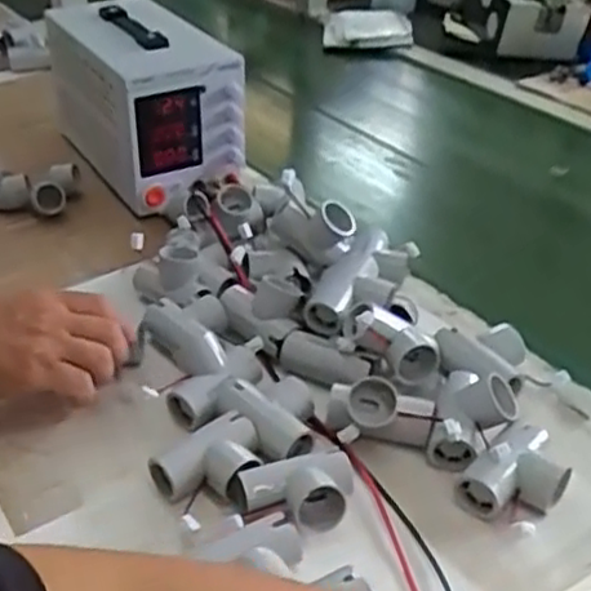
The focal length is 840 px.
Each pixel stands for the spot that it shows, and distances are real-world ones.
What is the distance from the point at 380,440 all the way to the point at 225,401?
11.6 cm

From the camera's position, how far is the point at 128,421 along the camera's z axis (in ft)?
2.060

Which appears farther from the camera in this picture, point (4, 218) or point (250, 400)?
point (4, 218)

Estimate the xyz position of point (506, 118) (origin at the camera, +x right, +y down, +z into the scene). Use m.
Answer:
(0.321, -0.270, 1.356)

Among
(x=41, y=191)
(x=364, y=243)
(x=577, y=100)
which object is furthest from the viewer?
(x=577, y=100)

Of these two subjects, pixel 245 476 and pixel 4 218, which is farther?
pixel 4 218

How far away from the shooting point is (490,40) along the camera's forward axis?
4.297 ft

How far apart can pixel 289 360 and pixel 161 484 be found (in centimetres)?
16.6

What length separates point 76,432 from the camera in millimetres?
625

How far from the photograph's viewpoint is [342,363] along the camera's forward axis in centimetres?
66.4

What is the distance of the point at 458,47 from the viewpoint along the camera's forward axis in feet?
4.839

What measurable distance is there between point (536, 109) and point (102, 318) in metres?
0.870

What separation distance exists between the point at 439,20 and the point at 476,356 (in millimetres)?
1002

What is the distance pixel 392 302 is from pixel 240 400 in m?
0.170

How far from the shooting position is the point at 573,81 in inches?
49.80

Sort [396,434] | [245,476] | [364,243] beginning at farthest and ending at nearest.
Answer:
[364,243], [396,434], [245,476]

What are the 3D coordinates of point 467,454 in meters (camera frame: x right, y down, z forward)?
(0.121, 0.113, 0.601)

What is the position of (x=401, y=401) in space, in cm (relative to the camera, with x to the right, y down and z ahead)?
(7.6, 7.7, 60.6)

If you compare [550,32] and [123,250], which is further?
[550,32]

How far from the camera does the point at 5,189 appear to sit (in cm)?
90.1

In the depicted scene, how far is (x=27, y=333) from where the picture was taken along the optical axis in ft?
1.935

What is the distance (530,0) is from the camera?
1288 millimetres

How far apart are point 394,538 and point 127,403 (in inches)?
8.89
